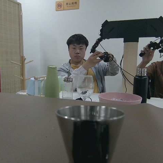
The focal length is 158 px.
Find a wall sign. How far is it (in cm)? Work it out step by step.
Pixel: (66, 5)
Opposite edges: (55, 5), (79, 5)
Span in the image = 79 - 55 = 24 px
Real span ≈ 39.7 cm
Depth = focal length * real span / span in the image = 158 * 39.7 / 24 = 261.4 cm
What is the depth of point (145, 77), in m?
0.798
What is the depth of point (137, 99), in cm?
75.0
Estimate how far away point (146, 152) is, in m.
0.270
